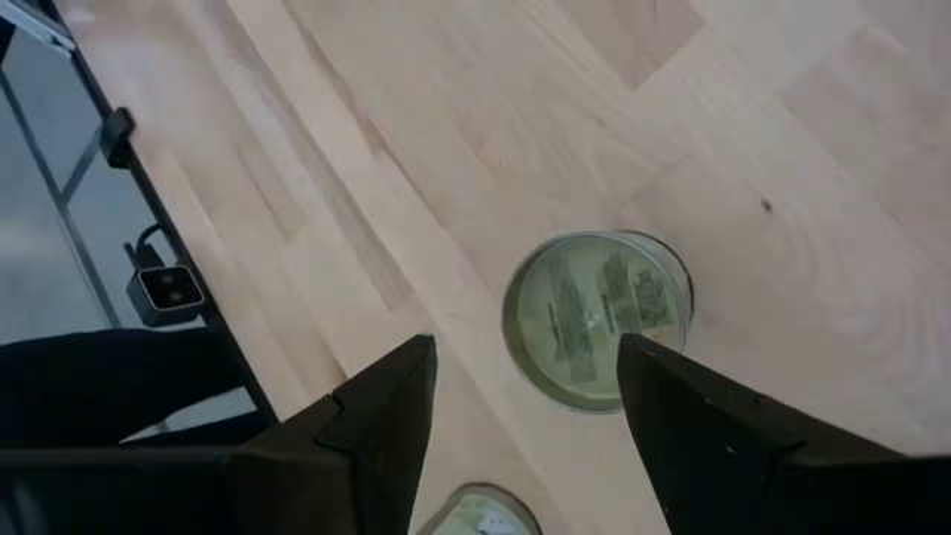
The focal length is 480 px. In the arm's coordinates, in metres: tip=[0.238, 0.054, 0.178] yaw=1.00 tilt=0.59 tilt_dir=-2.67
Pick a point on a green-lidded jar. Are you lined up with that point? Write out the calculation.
Green-lidded jar: at (598, 318)
Spot straight below the gripper: (633, 299)
Gap right in the image ≈ -0.015 m
Gap up in the image ≈ -0.010 m
Image right, in the arm's axes = (cos(yaw), sin(yaw)) = (cos(1.00), sin(1.00)) = (0.540, 0.841)
Image up, in the arm's axes = (-sin(yaw), cos(yaw)) = (-0.841, 0.540)
Move = gap right × image right + gap up × image up = -0.015 × (0.540, 0.841) + (-0.010) × (-0.841, 0.540) = (0.000, -0.018) m
New position = tip + move = (0.238, 0.054) + (0.000, -0.018) = (0.238, 0.036) m
Length of the move = √(0.000² + (-0.018)²) = 0.018 m
Lined up (within 0.02 m)? 0.018 < 0.02, so yes
